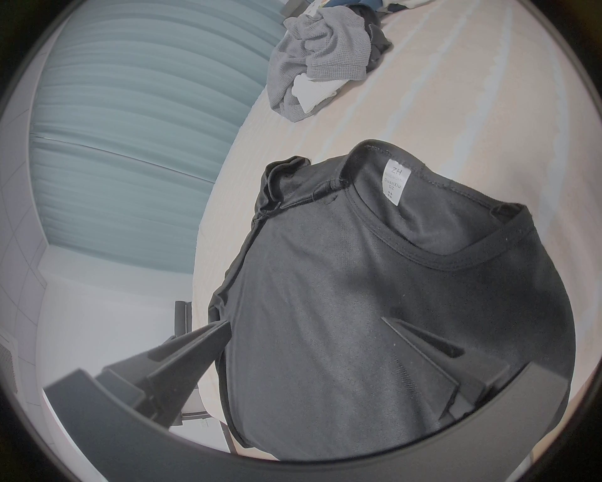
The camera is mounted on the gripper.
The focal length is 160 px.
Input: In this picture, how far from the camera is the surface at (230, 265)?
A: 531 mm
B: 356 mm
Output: B
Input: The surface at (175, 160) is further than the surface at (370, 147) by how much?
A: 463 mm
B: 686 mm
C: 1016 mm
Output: C
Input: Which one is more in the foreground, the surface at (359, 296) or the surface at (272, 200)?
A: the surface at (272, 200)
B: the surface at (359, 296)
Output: B
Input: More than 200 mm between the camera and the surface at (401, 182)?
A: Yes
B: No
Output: B
